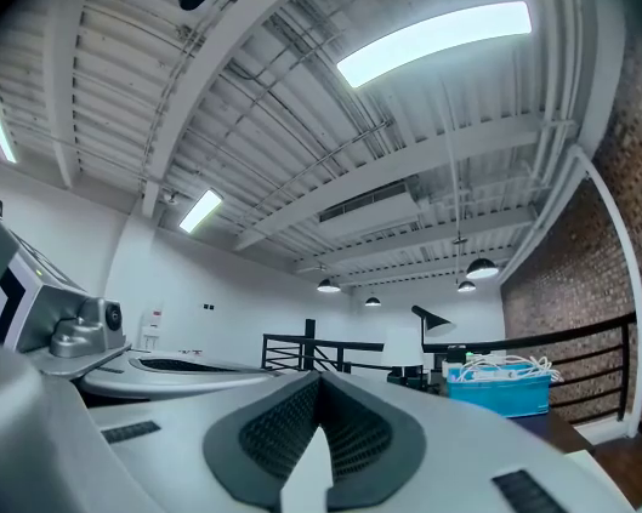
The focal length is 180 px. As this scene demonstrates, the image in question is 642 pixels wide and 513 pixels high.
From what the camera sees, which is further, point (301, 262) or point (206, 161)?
point (301, 262)

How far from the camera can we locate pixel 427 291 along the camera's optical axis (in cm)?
445.9

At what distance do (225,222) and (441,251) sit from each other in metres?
4.529

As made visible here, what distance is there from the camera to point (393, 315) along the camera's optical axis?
477.4 centimetres

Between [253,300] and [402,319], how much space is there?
3.881m

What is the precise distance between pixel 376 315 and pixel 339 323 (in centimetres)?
122.4

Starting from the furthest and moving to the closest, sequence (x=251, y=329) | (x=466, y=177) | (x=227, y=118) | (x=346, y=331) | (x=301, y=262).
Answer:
(x=346, y=331)
(x=301, y=262)
(x=251, y=329)
(x=466, y=177)
(x=227, y=118)

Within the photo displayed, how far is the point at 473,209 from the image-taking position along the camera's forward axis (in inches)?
93.62

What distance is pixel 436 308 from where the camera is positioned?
13.848 ft

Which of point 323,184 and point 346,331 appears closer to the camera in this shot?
point 323,184

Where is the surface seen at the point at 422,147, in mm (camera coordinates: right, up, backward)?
(1009, 1118, -1594)

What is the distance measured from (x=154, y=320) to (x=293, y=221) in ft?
8.827

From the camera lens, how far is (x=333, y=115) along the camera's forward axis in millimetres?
1501

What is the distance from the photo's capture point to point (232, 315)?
334.2cm

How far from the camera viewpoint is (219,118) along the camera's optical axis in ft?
4.775

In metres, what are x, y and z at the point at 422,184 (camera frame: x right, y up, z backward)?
(1.311, 0.953, -2.163)

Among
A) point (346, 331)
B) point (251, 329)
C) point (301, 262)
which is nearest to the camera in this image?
point (251, 329)

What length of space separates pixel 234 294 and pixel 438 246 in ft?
14.376

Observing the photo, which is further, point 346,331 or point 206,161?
point 346,331

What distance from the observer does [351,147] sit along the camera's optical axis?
1812mm

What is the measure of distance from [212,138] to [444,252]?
4.632 meters

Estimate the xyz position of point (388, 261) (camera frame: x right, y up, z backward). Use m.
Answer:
(1.691, -0.103, -4.422)

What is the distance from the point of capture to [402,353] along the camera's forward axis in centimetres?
68.8
